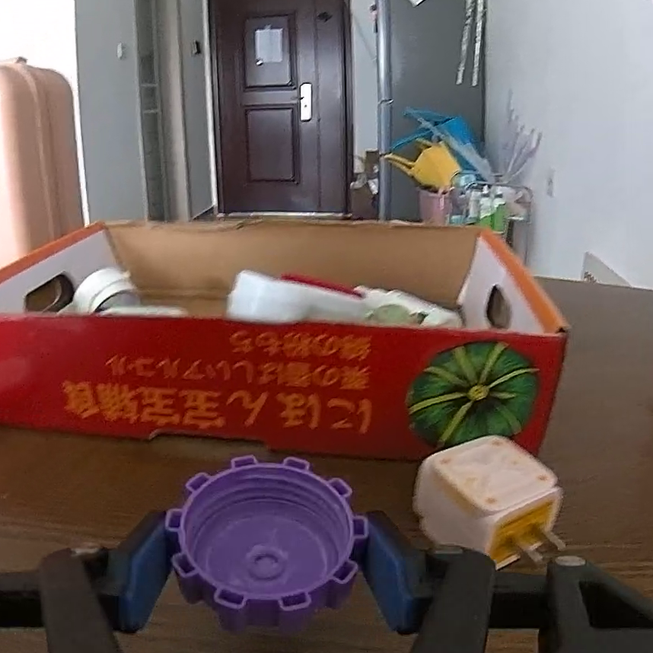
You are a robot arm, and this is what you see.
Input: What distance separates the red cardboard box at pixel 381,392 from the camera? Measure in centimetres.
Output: About 24.4 cm from the camera.
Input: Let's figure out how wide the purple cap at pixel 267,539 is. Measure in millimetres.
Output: 44 mm wide.
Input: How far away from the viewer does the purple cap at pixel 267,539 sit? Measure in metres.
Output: Somewhere near 0.139 m.
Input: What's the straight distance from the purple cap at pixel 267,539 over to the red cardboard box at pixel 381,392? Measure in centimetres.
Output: I get 12.1 cm.
